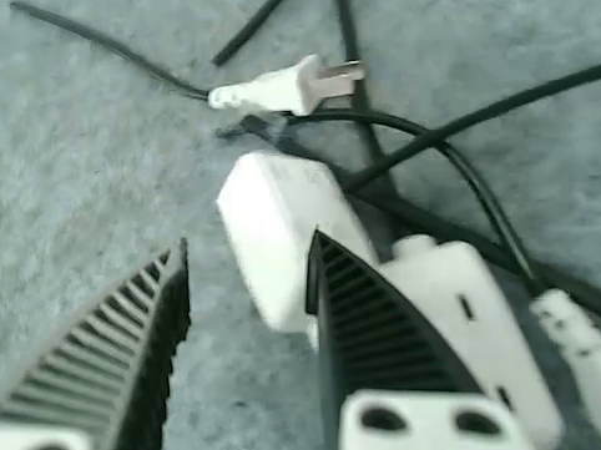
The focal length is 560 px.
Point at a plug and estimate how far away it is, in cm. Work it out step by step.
Location: (297, 87)
Endpoints: (238, 109), (362, 66)
Apparent size = sqrt((362 - 238)^2 + (109 - 66)^2) = 131 px
True size: about 4.4 cm
Distance = focal length * true size / apparent size = 560 * 4.4 / 131 = 18.8 cm
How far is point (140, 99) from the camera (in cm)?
22.1
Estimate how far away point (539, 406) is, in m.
0.12
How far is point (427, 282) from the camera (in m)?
0.14
